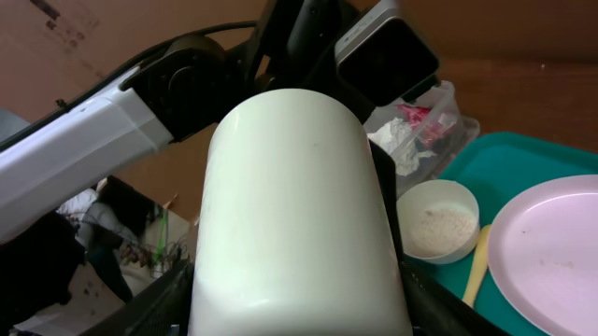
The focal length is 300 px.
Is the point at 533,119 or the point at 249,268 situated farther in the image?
the point at 533,119

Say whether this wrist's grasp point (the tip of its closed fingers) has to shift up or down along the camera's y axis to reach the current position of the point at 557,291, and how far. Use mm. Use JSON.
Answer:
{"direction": "down", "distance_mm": 96}

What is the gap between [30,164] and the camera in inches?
8.16

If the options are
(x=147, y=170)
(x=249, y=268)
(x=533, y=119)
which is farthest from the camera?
(x=147, y=170)

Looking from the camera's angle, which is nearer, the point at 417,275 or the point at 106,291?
the point at 417,275

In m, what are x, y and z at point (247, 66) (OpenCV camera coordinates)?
(-0.034, -0.070, 0.213)

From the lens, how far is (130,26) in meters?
0.74

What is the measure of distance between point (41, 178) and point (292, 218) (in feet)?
0.74

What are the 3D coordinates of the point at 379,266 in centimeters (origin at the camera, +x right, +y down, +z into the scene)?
(2.2, 2.6, 7.9)

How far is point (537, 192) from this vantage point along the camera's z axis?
14.45 inches

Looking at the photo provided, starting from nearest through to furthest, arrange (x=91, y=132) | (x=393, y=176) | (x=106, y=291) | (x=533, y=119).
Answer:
1. (x=393, y=176)
2. (x=91, y=132)
3. (x=106, y=291)
4. (x=533, y=119)

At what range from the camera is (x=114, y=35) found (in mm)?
745

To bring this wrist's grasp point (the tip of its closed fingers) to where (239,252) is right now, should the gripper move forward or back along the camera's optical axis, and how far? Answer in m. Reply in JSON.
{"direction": "back", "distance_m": 0.019}

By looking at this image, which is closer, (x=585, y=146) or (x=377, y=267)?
(x=377, y=267)

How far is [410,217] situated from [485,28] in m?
0.38

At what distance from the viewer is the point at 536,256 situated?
1.122 ft

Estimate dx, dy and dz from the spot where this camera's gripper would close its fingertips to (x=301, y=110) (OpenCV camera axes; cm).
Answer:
(0.2, -5.4, 1.1)

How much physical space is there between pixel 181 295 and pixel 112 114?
0.17 m

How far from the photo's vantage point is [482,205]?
42.0 centimetres

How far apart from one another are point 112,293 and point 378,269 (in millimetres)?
386

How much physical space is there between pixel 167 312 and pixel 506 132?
51.9 cm

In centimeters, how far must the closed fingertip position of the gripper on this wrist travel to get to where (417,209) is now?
39.9

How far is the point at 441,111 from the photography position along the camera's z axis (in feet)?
1.45

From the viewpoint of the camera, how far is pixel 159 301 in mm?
69

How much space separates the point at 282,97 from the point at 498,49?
24.00 inches

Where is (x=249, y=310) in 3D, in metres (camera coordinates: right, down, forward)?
(-0.010, 0.032, 0.067)

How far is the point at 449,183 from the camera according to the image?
1.359 feet
